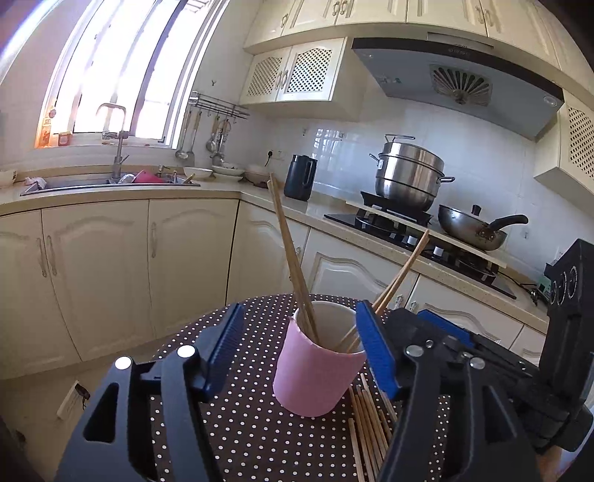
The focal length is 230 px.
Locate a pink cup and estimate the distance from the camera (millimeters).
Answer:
[316, 378], 167 millimeters

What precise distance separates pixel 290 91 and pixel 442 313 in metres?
1.274

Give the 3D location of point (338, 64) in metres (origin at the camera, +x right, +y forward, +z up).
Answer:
(0.201, 0.865, 0.941)

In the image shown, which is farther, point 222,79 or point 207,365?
point 222,79

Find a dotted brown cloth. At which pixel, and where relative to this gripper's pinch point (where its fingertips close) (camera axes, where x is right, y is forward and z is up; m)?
(253, 426), offset (-0.042, 0.029, -0.130)

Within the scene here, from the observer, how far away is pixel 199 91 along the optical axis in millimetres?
1061

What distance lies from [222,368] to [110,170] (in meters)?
1.256

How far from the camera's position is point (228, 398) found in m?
0.183

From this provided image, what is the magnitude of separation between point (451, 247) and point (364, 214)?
0.383 meters

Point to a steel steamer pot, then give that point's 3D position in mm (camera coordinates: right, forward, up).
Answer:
(408, 178), at (411, 749, 264)

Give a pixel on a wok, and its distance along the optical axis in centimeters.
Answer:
[472, 230], 62.0 centimeters

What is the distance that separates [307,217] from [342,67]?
2.788 ft

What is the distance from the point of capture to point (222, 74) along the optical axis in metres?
1.104

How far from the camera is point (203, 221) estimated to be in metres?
0.895

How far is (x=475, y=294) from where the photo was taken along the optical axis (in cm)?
51.7

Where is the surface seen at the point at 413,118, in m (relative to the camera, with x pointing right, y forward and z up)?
(0.615, 0.963, 0.706)

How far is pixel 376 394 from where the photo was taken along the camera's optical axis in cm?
22.5

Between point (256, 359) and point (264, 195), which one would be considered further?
point (264, 195)

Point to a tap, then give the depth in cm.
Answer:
(117, 148), 78.1 cm

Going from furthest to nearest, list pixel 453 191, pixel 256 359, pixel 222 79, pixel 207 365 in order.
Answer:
1. pixel 222 79
2. pixel 453 191
3. pixel 256 359
4. pixel 207 365

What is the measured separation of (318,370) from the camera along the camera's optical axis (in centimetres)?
16.4

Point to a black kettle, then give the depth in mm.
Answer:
(300, 178), 1097 mm

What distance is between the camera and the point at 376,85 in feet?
3.395
